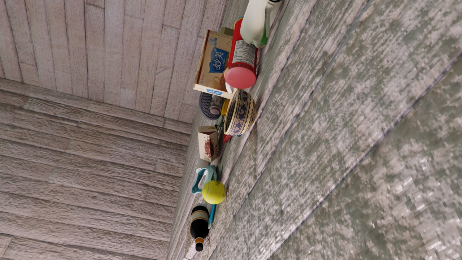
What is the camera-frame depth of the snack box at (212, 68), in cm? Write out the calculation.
Opposite edges: (225, 34), (211, 94)
Physical span parallel to the image plane: about 21.0 cm
Apparent span = sqrt((225 - 211)^2 + (94 - 34)^2) = 62 px
Focal length: about 330 px
Distance = focal length * physical span / apparent span = 330 * 21.0 / 62 = 111.8 cm
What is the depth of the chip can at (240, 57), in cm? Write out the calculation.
Opposite edges: (242, 17), (228, 85)
Physical span parallel to the image plane: about 19.5 cm
Apparent span = sqrt((242 - 228)^2 + (85 - 17)^2) = 69 px
Distance = focal length * physical span / apparent span = 330 * 19.5 / 69 = 93.3 cm
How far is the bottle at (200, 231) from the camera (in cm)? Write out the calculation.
Opposite edges: (199, 205), (199, 251)
Physical span parallel to the image plane: about 14.5 cm
Apparent span = 251 - 205 = 46 px
Distance = focal length * physical span / apparent span = 330 * 14.5 / 46 = 104.0 cm
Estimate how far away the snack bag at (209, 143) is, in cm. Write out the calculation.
Opposite edges: (207, 125), (210, 162)
Physical span parallel to the image plane: about 13.5 cm
Apparent span = sqrt((210 - 207)^2 + (162 - 125)^2) = 37 px
Distance = focal length * physical span / apparent span = 330 * 13.5 / 37 = 120.4 cm
